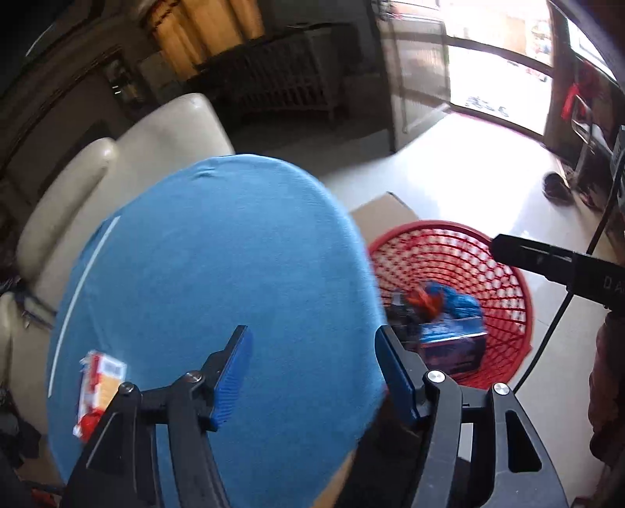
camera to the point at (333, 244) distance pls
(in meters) 0.258 meters.
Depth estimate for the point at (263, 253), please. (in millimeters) 278 millimeters.
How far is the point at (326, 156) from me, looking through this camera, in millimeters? 1462 millimeters.
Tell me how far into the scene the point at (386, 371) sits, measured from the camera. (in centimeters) 9.8 centimeters.
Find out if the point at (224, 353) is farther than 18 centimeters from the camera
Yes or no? No.
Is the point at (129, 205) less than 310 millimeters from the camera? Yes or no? No.
